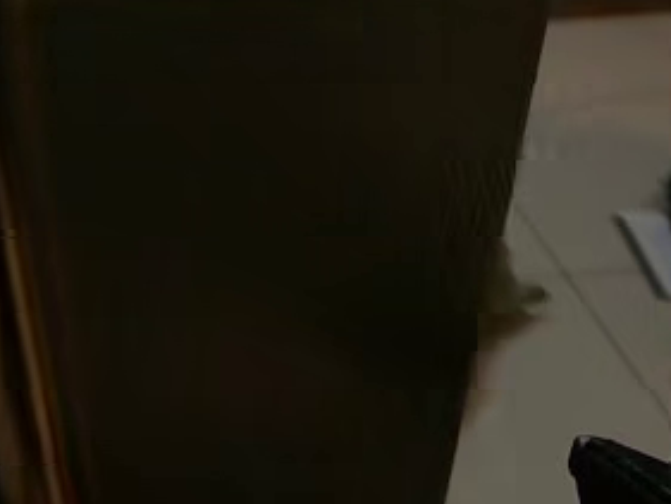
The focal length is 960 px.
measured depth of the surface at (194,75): 7.4 cm
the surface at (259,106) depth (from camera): 7.9 cm
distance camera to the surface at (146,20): 7.0 cm
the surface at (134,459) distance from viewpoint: 9.1 cm
